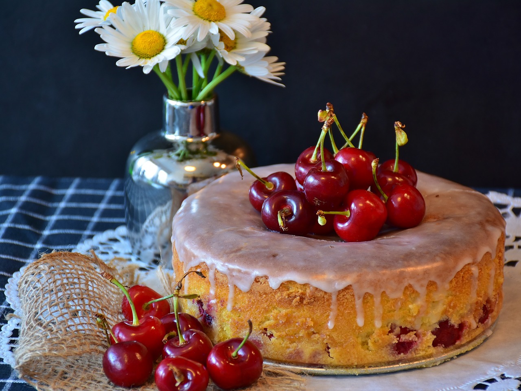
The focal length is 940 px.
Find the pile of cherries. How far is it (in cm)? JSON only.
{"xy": [339, 189], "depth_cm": 45.5}
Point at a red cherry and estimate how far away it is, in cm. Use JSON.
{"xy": [360, 216], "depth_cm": 45.3}
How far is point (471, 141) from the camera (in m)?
0.72
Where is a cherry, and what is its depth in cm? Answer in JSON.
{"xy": [138, 326], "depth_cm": 44.2}
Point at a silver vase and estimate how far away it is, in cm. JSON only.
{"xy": [174, 172], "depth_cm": 55.4}
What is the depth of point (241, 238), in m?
0.46
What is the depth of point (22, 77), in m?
0.73
